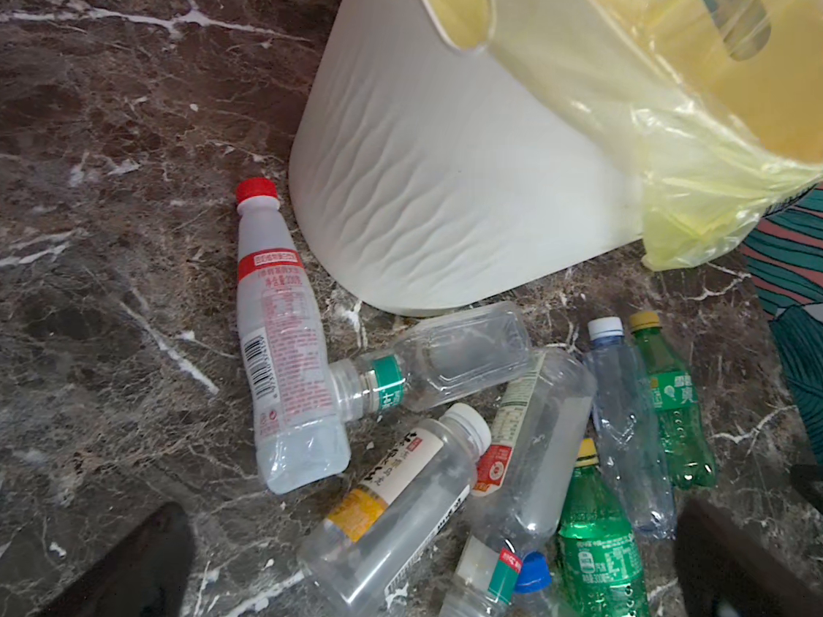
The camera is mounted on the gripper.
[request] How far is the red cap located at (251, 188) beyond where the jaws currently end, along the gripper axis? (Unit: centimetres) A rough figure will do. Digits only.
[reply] 28
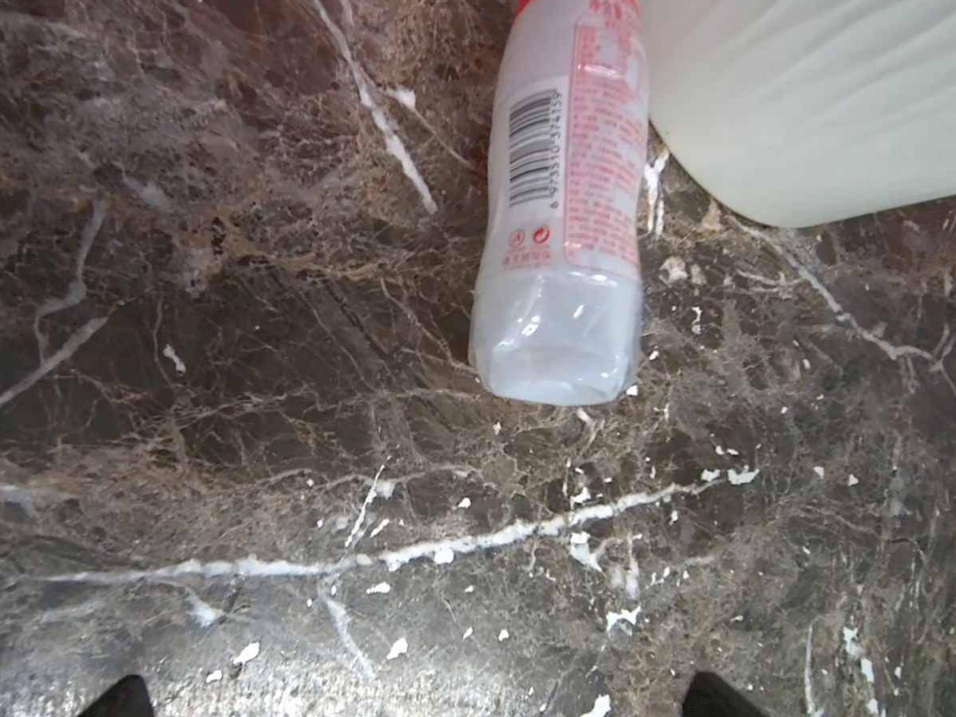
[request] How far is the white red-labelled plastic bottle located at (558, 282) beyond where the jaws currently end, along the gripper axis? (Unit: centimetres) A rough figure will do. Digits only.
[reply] 10
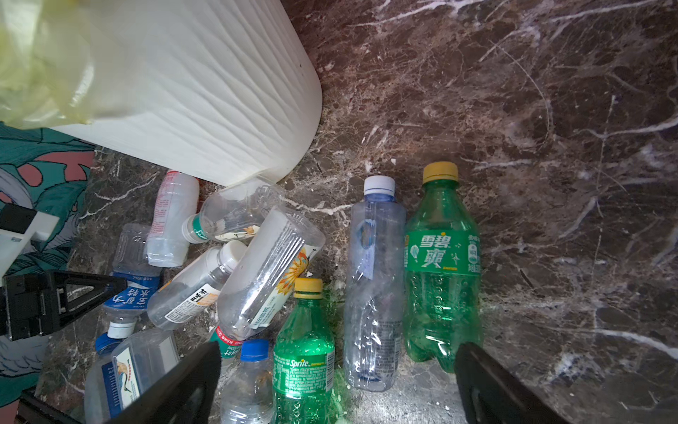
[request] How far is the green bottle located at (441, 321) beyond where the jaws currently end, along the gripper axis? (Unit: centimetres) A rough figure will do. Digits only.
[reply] 7
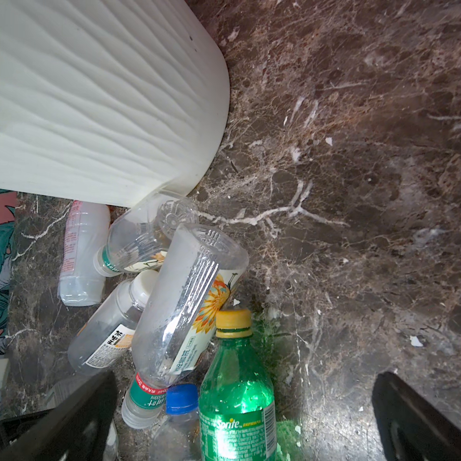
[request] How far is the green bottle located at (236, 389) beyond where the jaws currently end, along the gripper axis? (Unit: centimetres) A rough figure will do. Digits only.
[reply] 6
